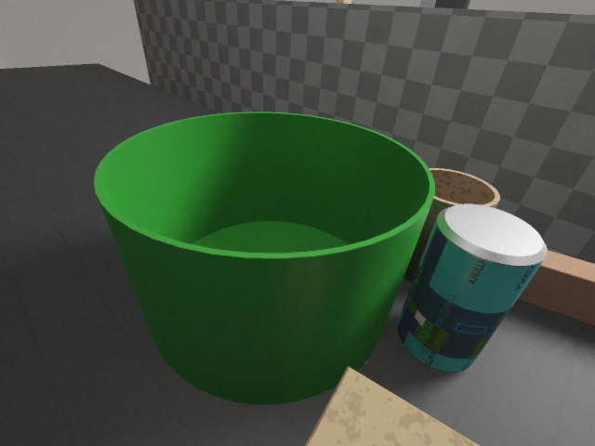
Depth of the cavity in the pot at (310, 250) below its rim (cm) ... 13.7 cm
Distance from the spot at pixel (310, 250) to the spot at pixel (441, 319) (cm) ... 16.7 cm
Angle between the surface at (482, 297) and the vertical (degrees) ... 0°
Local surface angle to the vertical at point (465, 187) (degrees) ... 1°
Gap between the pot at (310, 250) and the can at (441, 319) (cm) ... 0.8 cm
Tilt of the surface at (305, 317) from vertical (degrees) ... 1°
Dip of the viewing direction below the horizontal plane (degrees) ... 35°
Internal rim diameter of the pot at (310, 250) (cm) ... 22.7 cm
